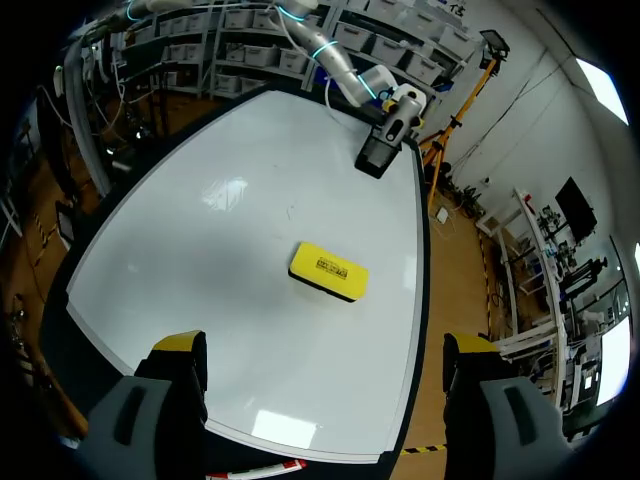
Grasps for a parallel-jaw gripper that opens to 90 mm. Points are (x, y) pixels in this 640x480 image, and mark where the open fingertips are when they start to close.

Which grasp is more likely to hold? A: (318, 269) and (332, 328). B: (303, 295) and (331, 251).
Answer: B

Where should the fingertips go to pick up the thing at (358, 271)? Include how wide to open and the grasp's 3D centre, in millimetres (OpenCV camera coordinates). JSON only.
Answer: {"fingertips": [[312, 298], [341, 256]], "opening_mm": 86, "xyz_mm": [4, 46, 306]}

